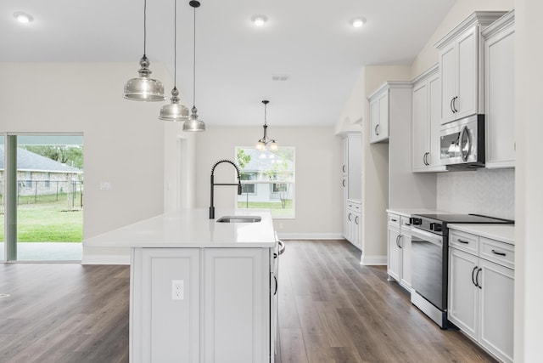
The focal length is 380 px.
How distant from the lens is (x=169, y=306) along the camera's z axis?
2.19m

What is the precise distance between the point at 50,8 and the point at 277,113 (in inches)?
156

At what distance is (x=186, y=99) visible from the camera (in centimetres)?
634

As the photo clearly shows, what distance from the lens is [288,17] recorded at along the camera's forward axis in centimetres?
425

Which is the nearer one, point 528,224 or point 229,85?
point 528,224

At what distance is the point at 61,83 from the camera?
526 cm

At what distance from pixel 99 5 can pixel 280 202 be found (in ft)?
16.2

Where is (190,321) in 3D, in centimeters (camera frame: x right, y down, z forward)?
(-47, 81, 219)

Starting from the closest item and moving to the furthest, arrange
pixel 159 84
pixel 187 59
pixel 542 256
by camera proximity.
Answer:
pixel 542 256 < pixel 159 84 < pixel 187 59

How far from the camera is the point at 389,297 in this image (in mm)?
3861

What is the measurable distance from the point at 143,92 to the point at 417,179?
11.3 ft

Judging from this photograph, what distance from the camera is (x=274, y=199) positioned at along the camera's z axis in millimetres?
7930

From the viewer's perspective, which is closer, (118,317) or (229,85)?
(118,317)

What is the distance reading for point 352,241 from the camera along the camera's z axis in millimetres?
6734

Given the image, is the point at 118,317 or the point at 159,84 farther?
the point at 118,317

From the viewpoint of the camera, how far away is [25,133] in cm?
529

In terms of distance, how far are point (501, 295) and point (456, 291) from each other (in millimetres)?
555

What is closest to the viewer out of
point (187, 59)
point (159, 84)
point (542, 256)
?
point (542, 256)

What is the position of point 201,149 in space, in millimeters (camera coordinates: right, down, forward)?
(-1439, -663, 7816)

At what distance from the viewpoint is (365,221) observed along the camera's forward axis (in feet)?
17.2

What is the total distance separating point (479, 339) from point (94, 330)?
284 cm

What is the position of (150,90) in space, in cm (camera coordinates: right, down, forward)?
(-76, -57, 241)

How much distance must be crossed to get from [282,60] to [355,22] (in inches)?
46.7
